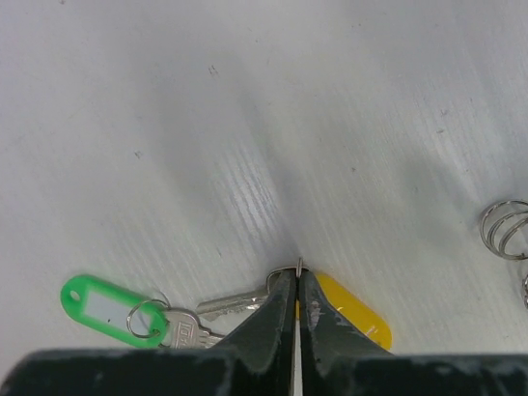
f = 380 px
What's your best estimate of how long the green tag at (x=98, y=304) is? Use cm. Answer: around 4.8 cm
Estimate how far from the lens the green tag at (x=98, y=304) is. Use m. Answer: I'd estimate 0.160 m.
